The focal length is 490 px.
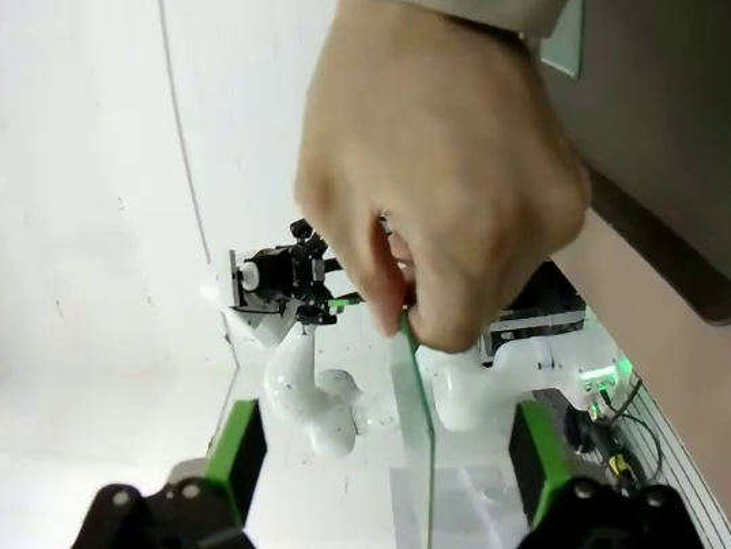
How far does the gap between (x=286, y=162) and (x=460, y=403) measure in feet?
8.684

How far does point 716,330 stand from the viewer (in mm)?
421

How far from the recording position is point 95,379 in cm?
396.9

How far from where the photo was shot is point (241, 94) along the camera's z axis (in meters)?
2.952

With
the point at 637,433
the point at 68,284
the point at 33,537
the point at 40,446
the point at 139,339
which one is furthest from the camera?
the point at 139,339

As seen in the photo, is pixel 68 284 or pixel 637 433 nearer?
pixel 637 433

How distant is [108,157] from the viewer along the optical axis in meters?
3.056

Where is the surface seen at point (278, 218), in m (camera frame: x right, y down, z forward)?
(-0.625, -0.399, 3.442)

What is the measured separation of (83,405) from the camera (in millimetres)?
3635

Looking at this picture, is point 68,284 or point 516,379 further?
point 68,284

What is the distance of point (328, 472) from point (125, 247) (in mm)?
2233

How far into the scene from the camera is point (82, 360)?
3.941m

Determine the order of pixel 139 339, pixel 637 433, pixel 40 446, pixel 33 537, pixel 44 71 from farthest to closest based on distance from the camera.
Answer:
pixel 139 339
pixel 40 446
pixel 44 71
pixel 33 537
pixel 637 433

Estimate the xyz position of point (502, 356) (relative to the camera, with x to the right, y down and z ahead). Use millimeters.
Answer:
(275, 164, 941)

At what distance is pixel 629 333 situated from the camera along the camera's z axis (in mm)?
627

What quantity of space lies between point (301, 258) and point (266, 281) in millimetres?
59

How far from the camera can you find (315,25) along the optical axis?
2765 millimetres

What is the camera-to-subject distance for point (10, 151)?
9.629ft

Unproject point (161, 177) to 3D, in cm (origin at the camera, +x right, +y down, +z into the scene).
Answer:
(-144.2, -67.9, 319.1)

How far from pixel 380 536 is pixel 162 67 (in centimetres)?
316.1

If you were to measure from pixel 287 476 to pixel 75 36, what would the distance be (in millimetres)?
3262

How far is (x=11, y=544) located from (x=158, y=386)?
6.291ft

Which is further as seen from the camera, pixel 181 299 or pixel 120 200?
pixel 181 299
